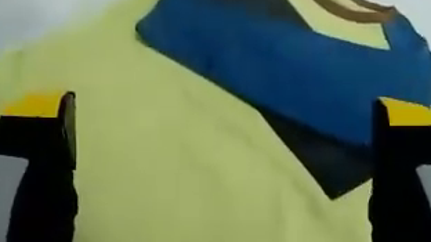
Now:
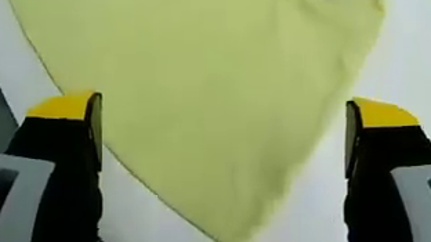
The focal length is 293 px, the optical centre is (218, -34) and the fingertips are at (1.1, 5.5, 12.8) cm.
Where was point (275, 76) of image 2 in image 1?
out of view
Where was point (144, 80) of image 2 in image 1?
out of view
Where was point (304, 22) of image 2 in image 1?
[311, 229]
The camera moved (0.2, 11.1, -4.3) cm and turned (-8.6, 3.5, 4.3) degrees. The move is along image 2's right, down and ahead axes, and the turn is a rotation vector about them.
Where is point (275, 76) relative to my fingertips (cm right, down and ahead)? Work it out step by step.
In image 1: out of view, so can't triangulate
Estimated depth: about 17.1 cm
Right of the camera: about 3.6 cm
Down from the camera: about 6.9 cm
Offset = (right, down, depth) - fingertips = (3.6, 6.9, 17.1) - (1.1, 5.5, 12.8) = (2.5, 1.4, 4.3) cm
Would closing now pinch that exact spot? no
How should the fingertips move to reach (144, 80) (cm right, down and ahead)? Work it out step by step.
In image 1: out of view, so can't triangulate
Estimated depth: about 16.7 cm
Right of the camera: about -4.5 cm
Down from the camera: about 7.1 cm
Offset = (right, down, depth) - fingertips = (-4.5, 7.1, 16.7) - (1.1, 5.5, 12.8) = (-5.6, 1.6, 3.9) cm
Would closing now pinch that exact spot? no
